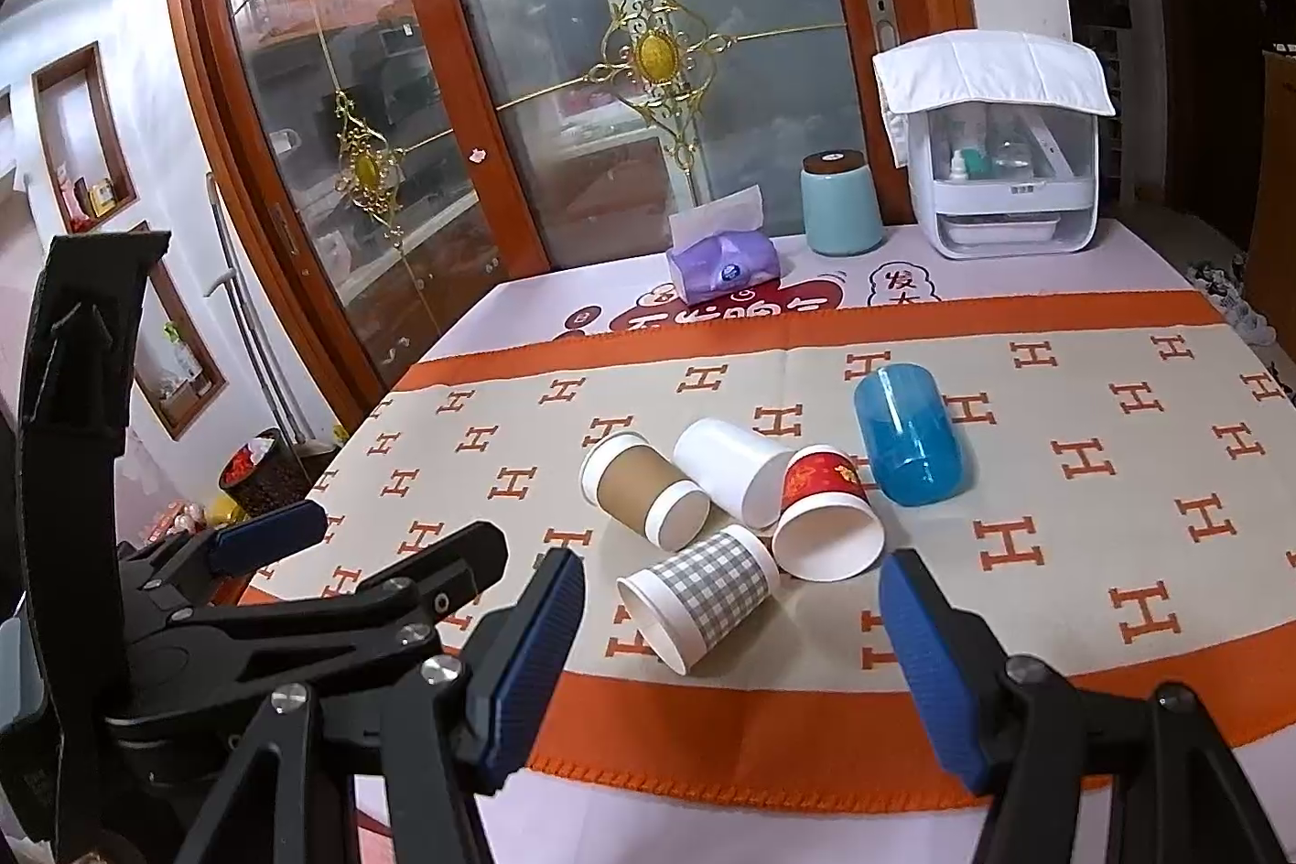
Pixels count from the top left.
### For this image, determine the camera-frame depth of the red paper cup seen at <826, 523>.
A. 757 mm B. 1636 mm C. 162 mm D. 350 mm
D

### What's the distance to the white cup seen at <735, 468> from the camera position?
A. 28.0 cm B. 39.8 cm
B

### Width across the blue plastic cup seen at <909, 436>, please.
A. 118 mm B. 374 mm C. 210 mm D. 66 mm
D

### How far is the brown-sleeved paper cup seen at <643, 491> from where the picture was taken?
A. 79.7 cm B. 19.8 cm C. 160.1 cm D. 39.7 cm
D

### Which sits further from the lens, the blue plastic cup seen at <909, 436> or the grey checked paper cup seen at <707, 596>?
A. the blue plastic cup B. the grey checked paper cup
A

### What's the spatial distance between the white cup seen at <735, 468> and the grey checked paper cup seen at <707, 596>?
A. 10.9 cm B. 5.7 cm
A

